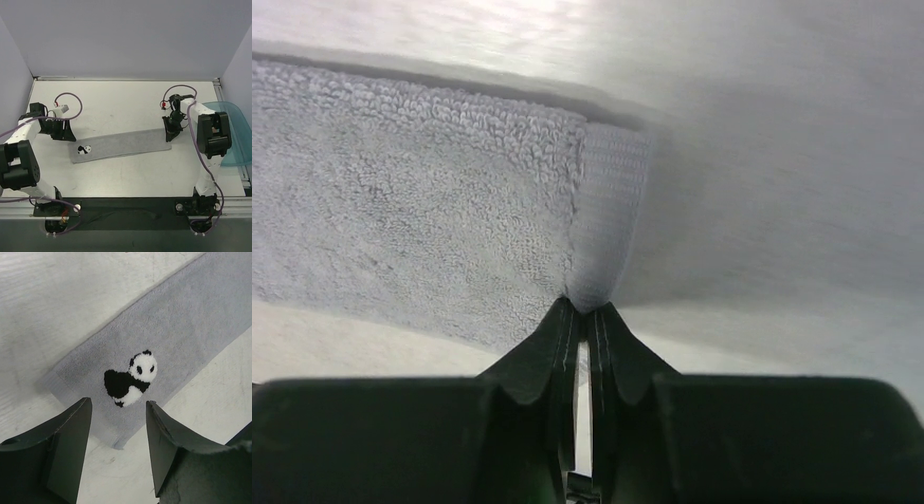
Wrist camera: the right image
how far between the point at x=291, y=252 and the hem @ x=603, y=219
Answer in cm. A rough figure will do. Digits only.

13

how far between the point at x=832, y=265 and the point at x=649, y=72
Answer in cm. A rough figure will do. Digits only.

7

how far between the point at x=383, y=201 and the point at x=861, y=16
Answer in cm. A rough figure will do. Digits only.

12

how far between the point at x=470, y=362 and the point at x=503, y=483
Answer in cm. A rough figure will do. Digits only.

18

